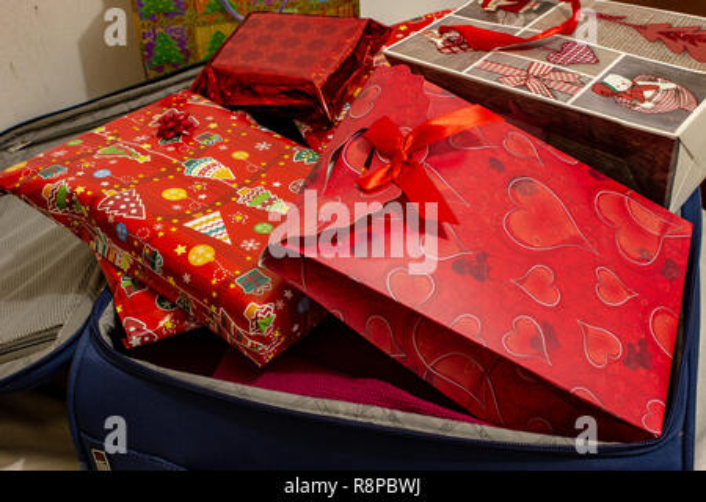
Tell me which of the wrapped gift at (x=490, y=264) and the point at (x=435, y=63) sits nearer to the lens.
wrapped gift at (x=490, y=264)
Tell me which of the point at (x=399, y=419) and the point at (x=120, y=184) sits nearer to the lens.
point at (x=399, y=419)
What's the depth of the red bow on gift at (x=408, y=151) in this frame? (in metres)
0.831
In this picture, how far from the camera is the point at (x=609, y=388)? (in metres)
0.747
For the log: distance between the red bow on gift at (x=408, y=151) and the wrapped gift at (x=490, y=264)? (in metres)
0.123
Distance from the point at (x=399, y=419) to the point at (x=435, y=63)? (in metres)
0.382
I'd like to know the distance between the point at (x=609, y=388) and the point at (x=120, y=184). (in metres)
0.479
